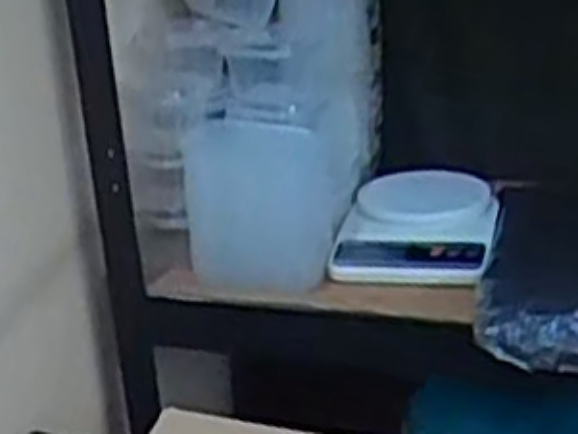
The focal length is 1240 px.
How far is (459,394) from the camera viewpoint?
1.009 meters

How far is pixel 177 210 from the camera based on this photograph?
1029 millimetres

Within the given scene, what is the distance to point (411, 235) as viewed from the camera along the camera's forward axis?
3.399 feet

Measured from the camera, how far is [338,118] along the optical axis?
3.563 feet

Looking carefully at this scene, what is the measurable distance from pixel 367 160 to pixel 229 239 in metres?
0.161

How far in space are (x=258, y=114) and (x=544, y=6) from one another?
0.252 metres

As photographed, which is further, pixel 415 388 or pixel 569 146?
pixel 569 146

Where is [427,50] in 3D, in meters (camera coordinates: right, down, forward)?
(0.122, -0.146, 1.113)

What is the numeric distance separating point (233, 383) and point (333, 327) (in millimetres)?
119

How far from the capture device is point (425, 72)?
3.802 feet

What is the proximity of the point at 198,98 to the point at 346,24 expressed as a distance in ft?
0.476

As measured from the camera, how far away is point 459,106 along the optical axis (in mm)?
1215

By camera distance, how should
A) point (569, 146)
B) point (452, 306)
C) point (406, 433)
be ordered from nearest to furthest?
point (452, 306) < point (406, 433) < point (569, 146)

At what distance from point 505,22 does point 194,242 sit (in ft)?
1.003

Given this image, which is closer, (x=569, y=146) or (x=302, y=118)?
(x=302, y=118)

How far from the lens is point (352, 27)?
42.63 inches

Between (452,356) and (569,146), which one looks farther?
(569,146)

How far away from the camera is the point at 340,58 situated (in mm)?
1081

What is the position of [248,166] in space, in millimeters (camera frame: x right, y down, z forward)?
(-34, -42, 1040)

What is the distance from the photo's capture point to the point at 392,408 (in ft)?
3.391

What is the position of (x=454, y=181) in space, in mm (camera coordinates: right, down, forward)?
(144, -31, 1094)

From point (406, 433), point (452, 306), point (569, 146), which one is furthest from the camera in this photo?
point (569, 146)

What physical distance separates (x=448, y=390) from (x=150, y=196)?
11.45 inches
